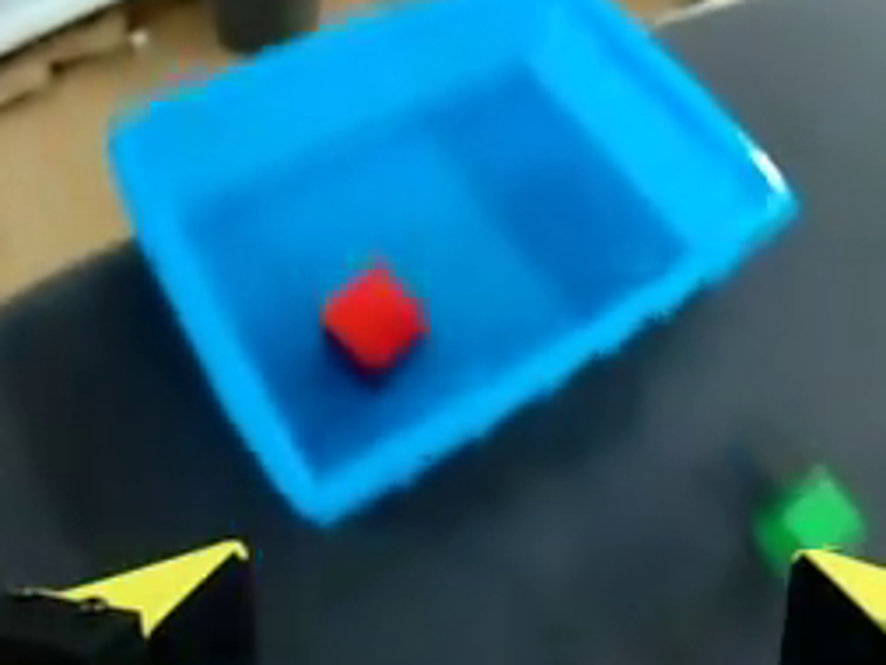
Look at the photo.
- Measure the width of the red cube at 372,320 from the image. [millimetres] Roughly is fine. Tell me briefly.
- Close to 35 millimetres.
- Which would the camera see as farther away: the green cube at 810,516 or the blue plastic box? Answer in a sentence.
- The blue plastic box is farther.
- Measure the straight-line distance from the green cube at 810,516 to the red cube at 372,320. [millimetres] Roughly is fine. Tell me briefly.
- ~190 millimetres
